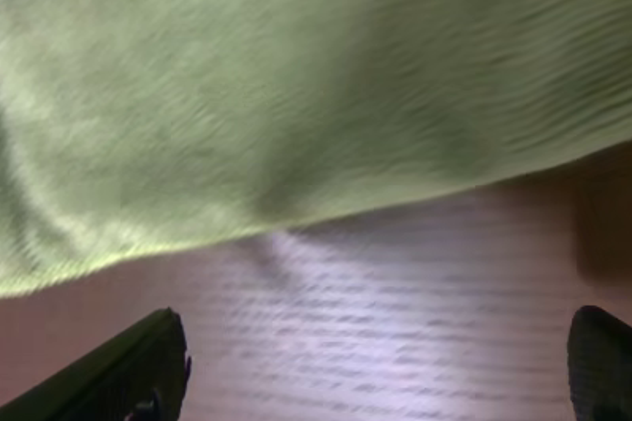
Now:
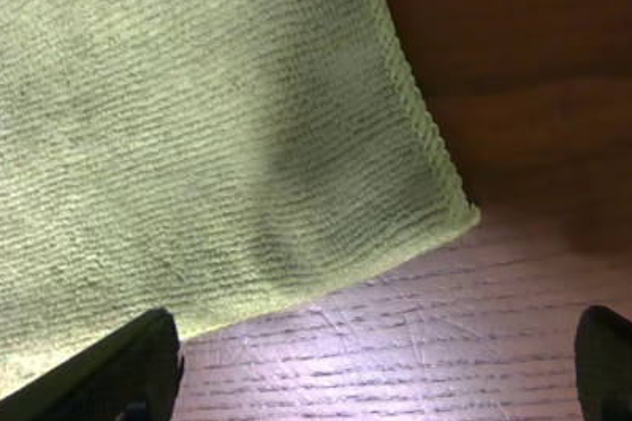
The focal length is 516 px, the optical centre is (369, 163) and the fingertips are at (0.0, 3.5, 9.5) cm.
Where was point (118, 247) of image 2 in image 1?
[240, 110]
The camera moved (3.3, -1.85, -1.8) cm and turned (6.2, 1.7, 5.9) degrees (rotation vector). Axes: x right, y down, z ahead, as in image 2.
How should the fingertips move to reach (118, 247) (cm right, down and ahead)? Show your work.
Match in image 1: (240, 110)
Lens distortion: small
Corrected for the turn = (240, 110) rotated by (-6.2, -1.7, -5.9) degrees = (222, 180)
Shift in x = 222 − 118 = 104 px
Pixels from centre = 222 − 369 = -147 px
Depth = (focal length × move right − pixels from centre × move ahead) / shift = (516 × 3.3 − (-147) × (-1.8)) / 104 = (1702.8 − 264.6) / 104 = 1438.2 / 104 = 13.8 cm
Right of the camera = (x − centre x) × depth / focal length = (118 − 369) × 13.8 / 516 = -6.7 cm
Down from the camera = (y − centre y) × depth / focal length = (247 − 163) × 13.8 / 516 = 2.2 cm
Offset = (right, down, depth) − fingertips = (-6.7, 2.2, 13.8) − (0.0, 3.5, 9.5) = (-6.7, -1.3, 4.3) cm
Would closing now pinch that exact spot? no
